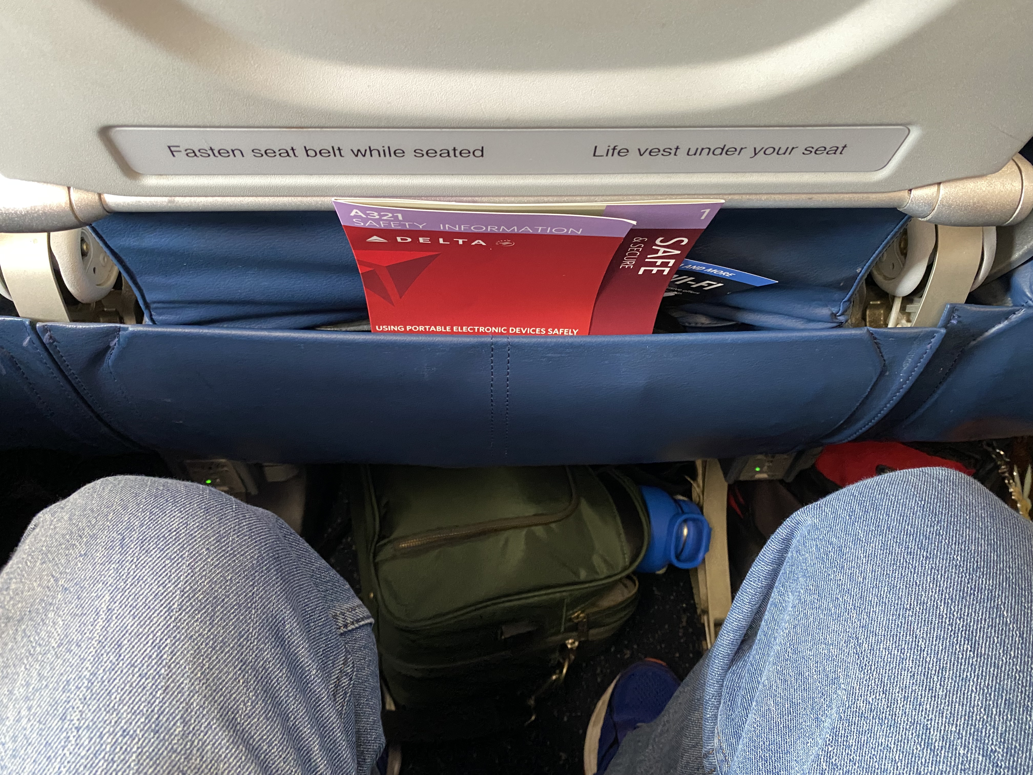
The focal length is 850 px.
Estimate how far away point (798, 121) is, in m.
0.30
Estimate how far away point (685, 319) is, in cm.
44.2
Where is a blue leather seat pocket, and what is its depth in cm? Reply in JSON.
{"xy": [486, 392], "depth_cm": 41.9}
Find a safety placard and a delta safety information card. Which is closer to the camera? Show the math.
Safety placard: pixel (511, 151), depth: about 30.9 cm
Delta safety information card: pixel (480, 268), depth: about 36.8 cm
Compare the depths: 30.9 < 36.8
Closer to the camera: safety placard
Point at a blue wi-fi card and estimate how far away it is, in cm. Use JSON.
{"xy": [711, 280], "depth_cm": 38.7}
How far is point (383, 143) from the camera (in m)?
0.30
